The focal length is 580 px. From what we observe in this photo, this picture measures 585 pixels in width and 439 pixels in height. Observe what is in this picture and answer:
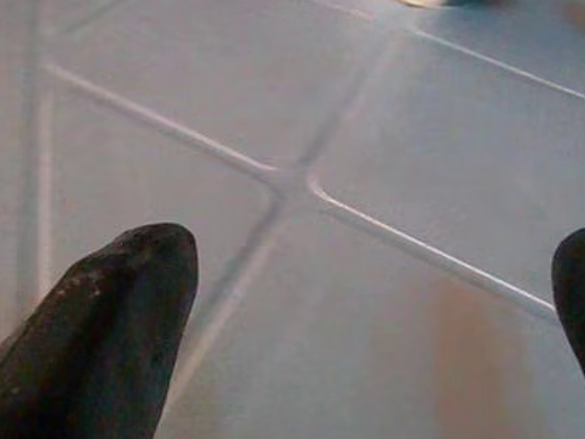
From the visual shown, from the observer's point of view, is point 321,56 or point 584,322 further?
point 321,56

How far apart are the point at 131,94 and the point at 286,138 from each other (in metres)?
0.058

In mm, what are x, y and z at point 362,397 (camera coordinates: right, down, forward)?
(16, 41, 131)

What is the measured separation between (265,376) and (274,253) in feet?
0.127

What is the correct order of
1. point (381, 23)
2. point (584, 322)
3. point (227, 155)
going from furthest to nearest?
1. point (381, 23)
2. point (227, 155)
3. point (584, 322)

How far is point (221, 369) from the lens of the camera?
0.135 metres

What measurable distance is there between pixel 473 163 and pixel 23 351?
0.165 m

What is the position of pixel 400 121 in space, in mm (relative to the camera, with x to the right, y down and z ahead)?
(40, -37, 212)

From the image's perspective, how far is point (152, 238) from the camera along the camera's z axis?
0.090m

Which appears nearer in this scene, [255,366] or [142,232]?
[142,232]

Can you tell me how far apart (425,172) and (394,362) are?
7.7 centimetres

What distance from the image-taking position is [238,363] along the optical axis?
136 millimetres

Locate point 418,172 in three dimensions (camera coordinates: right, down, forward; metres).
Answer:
(0.043, -0.016, 0.192)

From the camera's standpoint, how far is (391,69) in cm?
23.7

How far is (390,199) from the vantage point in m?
0.181

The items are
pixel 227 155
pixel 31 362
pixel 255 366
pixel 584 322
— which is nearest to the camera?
pixel 31 362

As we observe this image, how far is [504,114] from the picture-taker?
221mm

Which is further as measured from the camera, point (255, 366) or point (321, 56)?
point (321, 56)

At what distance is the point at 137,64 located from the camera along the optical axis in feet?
0.730

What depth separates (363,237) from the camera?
16.9 centimetres

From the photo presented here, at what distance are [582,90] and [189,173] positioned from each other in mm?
170

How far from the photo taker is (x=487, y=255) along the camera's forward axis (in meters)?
0.166

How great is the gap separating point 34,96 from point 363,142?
4.51 inches
